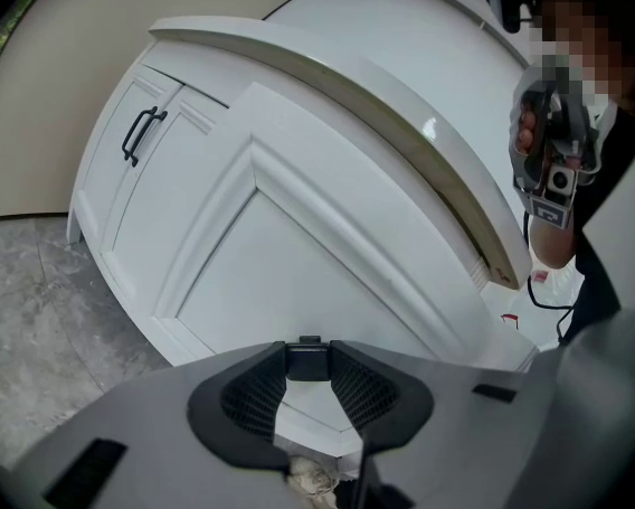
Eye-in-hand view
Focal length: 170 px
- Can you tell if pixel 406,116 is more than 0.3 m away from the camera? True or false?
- False.
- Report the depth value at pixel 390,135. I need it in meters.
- 0.185 m.
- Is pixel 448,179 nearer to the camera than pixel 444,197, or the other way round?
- Pixel 448,179.
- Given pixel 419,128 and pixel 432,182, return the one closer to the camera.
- Pixel 419,128.
